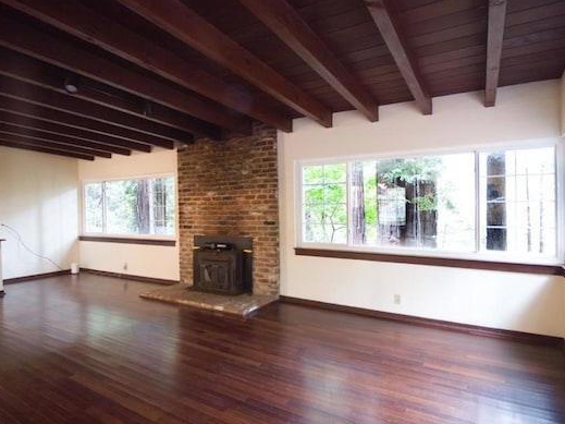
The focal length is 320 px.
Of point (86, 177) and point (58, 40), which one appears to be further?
point (86, 177)

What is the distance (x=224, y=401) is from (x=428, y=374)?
1596mm

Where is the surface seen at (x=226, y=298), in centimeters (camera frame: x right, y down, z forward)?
(-78, 121, 457)

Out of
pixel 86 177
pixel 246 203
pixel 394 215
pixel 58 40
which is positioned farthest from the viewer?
pixel 86 177

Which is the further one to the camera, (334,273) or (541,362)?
(334,273)

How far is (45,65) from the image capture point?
2918 mm

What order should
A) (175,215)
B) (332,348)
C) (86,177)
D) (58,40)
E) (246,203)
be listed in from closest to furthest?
1. (58,40)
2. (332,348)
3. (246,203)
4. (175,215)
5. (86,177)

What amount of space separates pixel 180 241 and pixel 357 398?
401 centimetres

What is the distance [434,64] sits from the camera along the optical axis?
2837 millimetres

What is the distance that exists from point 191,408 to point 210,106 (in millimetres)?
3088

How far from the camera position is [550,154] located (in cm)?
318

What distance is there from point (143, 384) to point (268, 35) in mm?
2770

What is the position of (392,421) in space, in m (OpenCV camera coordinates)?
(0.69, 1.31, 2.03)

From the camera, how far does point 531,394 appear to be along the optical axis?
90.2 inches

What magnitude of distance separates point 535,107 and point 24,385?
504 centimetres

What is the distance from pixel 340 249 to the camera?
4242 mm

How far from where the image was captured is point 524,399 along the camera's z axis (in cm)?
223

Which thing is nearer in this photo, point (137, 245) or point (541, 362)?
point (541, 362)

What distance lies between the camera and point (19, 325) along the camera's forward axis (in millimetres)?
3745

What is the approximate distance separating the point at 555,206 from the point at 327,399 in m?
2.85

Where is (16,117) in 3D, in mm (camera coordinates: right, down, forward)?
(-3341, -1191, 4118)

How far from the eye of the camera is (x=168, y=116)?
412cm

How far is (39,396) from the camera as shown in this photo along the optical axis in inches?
91.7
